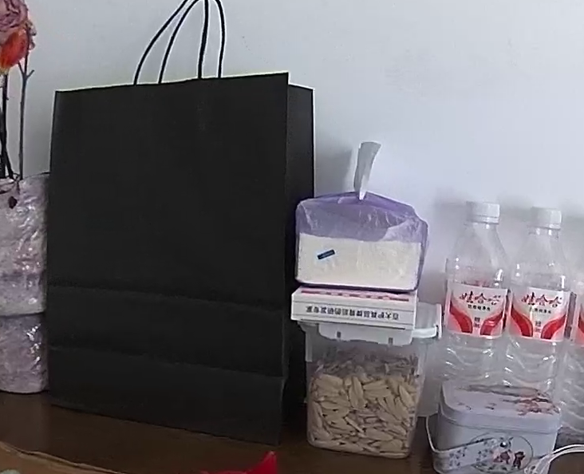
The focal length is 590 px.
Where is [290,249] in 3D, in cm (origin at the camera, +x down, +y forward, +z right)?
(1.0, 50.4, -0.2)

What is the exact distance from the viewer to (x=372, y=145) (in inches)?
18.59

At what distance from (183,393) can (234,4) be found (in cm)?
40.9

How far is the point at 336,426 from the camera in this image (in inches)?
19.71

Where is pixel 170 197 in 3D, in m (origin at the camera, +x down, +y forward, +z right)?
(-0.037, 0.531, -0.109)

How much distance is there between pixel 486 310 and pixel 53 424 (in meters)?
0.430

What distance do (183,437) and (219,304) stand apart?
5.13 inches

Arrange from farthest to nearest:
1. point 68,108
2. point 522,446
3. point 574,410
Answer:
point 68,108 → point 574,410 → point 522,446

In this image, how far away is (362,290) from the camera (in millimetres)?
473

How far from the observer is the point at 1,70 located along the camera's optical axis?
432 millimetres

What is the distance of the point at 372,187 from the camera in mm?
590

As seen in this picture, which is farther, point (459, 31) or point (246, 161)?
point (459, 31)

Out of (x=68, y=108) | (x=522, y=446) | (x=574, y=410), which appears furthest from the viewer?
(x=68, y=108)

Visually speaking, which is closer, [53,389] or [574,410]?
[574,410]

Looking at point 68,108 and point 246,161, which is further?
point 68,108

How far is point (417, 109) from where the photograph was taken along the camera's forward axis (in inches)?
22.61

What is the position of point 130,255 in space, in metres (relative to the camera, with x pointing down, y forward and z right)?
(0.015, 0.546, -0.151)

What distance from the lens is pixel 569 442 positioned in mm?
496

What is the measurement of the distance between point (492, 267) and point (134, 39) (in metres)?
0.452

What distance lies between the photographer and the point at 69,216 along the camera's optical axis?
56.2 cm

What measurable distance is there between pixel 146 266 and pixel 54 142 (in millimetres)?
163

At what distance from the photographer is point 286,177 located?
0.492 meters

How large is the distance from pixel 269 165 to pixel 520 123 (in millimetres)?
256
